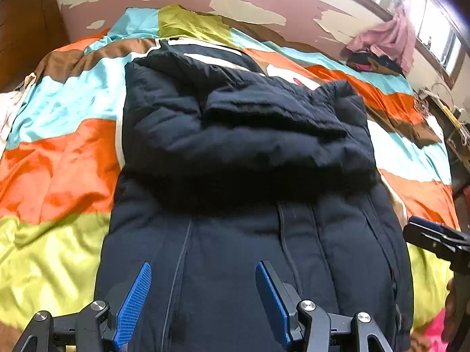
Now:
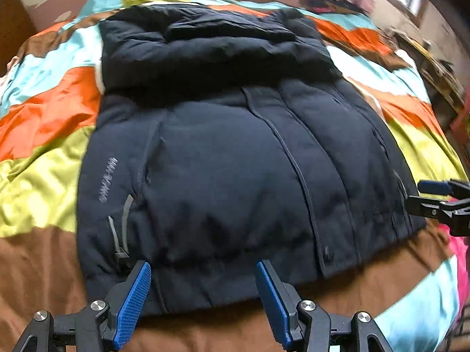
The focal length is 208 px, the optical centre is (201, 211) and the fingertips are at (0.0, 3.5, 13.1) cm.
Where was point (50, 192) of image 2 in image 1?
[62, 291]
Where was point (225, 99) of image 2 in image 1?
[257, 219]
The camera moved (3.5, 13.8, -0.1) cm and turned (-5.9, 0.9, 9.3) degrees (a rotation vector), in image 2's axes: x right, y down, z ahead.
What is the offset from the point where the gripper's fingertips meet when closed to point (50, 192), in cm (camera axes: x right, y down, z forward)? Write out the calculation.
Match in image 1: (62, 291)
Lens distortion: too large to triangulate
Estimated depth ≈ 23.1 cm
Right of the camera ≈ -20.9 cm
Down from the camera ≈ -2.6 cm
Offset = (right, down, depth) - fingertips = (-20.9, -2.6, 23.1) - (0.0, 3.5, 13.1) = (-20.9, -6.1, 10.0) cm
Between the fingers? no
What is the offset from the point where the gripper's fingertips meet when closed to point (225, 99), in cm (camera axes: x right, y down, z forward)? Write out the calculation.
Match in image 1: (257, 219)
Lens distortion: too large to triangulate
Estimated depth ≈ 27.2 cm
Right of the camera ≈ 3.4 cm
Down from the camera ≈ -16.4 cm
Offset = (right, down, depth) - fingertips = (3.4, -16.4, 27.2) - (0.0, 3.5, 13.1) = (3.4, -19.9, 14.1) cm
Between the fingers? no
